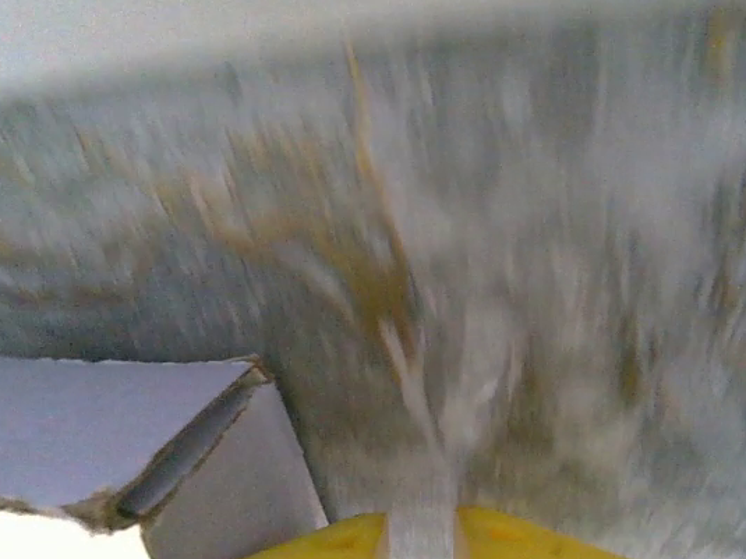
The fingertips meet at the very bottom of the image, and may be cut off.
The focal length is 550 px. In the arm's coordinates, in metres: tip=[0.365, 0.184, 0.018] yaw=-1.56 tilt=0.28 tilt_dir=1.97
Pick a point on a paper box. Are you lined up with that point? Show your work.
Paper box: at (183, 450)
Where the gripper would land: (427, 518)
Offset right in the image: about -0.028 m
Offset up in the image: about 0.029 m
Image right, in the arm's axes = (cos(yaw), sin(yaw)) = (cos(-1.56), sin(-1.56)) = (0.011, -1.000)
Image up, in the arm's axes = (-sin(yaw), cos(yaw)) = (1.000, 0.011)
Move = offset right * image right + offset up * image up = -0.028 * (0.011, -1.000) + 0.029 * (1.000, 0.011) = (0.029, 0.028) m
Target = tip + move = (0.365, 0.184) + (0.029, 0.028) = (0.394, 0.212) m
Distance to move = sqrt(0.029^2 + 0.028^2) = 0.040 m
Lined up (within 0.02 m)? 0.040 >= 0.02, so no
